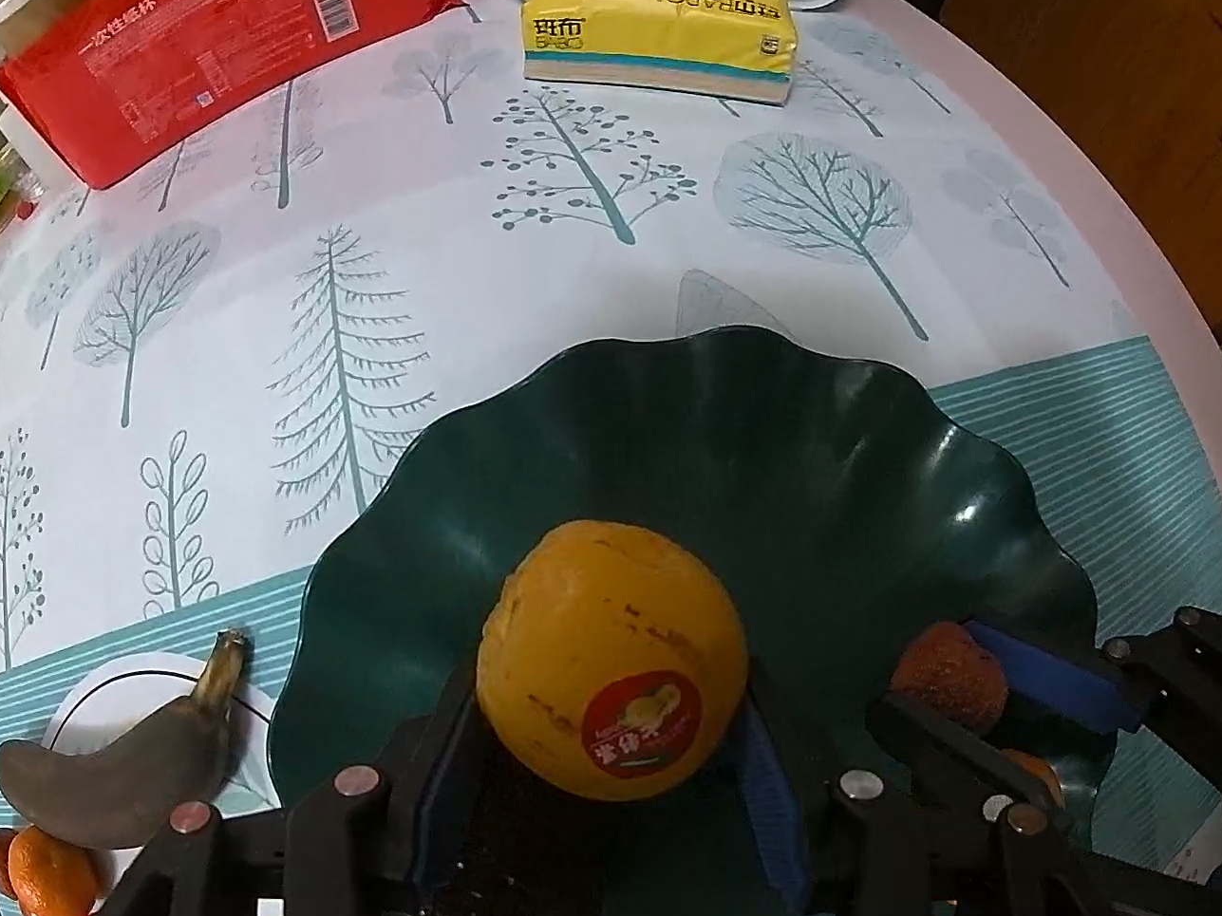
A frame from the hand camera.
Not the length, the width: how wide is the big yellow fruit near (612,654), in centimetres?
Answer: It's about 4.5 cm across.
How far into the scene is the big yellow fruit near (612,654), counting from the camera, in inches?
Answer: The depth is 3.4 in.
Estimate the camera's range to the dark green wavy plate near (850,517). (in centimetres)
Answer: Somewhere near 16.0 cm.
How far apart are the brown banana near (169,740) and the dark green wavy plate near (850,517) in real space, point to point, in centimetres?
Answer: Somewhere around 21.3 cm.
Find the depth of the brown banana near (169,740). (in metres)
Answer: Somewhere near 0.129 m.
